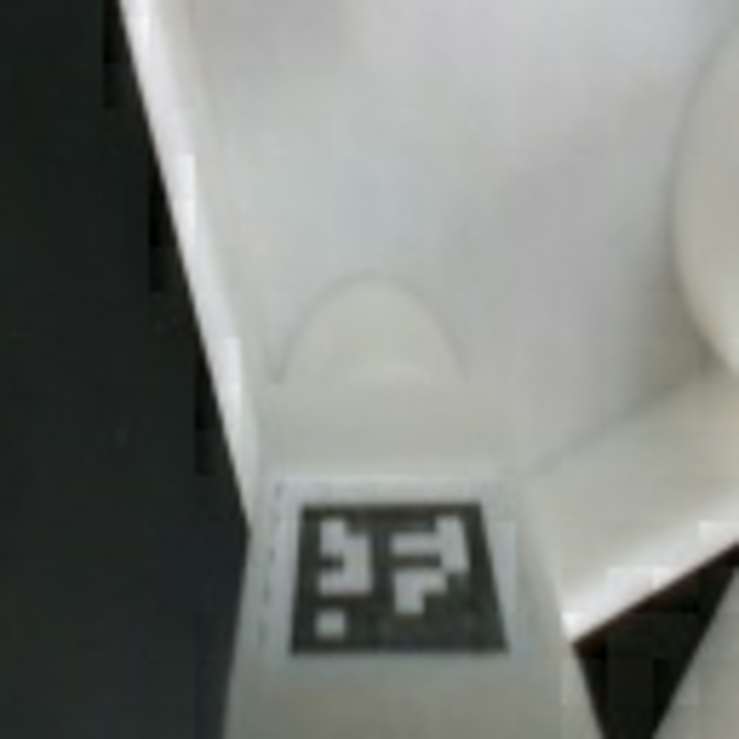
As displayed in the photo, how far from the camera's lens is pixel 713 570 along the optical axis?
16.2cm

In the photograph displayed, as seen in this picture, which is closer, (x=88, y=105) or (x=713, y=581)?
(x=88, y=105)

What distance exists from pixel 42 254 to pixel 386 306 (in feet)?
0.18

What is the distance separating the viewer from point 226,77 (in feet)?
0.46

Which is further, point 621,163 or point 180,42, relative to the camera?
point 621,163

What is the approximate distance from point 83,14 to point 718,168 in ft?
0.31

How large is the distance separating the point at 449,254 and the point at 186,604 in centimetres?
5.7

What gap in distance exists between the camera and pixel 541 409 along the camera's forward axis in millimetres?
153

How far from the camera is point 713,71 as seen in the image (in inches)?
5.72

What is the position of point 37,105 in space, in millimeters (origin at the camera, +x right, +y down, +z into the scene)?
(-51, -23, 140)

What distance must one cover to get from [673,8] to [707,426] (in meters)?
0.04

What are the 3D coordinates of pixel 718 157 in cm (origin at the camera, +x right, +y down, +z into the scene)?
(5.1, -1.7, 13.5)

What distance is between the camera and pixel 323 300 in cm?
14.7

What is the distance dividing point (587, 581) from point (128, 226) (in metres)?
0.08

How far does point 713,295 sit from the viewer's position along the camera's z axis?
0.14m

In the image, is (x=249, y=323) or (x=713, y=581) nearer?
(x=249, y=323)

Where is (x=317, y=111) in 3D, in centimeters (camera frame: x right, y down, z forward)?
(-0.8, -2.3, 14.2)

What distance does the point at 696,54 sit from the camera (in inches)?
5.72

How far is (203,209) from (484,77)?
0.161 feet

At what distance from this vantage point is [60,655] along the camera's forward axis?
0.15 m

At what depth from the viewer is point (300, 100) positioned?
0.464ft
